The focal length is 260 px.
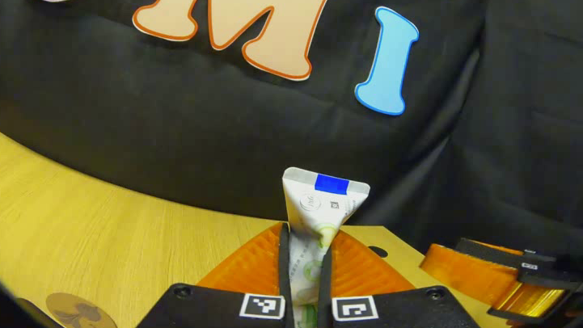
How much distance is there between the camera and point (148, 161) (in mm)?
436

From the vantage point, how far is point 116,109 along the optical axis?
1.229 feet

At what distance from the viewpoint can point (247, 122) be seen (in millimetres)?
476

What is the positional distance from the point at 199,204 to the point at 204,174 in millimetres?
82

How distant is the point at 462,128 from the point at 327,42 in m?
0.56

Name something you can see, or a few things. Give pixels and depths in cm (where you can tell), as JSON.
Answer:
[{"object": "toothpaste", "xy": [319, 210], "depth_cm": 11.9}, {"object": "coaster", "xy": [81, 316]}]

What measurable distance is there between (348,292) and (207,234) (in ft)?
1.29

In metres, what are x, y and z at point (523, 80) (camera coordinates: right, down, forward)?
(0.698, -0.246, 0.504)

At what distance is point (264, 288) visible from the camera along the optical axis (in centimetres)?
8.4

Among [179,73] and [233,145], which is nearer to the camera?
[179,73]

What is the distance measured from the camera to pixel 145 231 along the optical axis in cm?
35.5

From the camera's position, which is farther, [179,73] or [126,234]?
[179,73]

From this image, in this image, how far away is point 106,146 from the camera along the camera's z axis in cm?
39.2

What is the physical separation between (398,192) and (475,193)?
0.820 ft

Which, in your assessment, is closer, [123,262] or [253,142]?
[123,262]

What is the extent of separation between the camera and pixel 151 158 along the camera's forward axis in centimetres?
43.6

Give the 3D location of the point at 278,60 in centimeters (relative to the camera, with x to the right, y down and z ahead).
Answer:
(-2.7, -21.6, 44.6)

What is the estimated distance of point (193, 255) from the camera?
0.35m
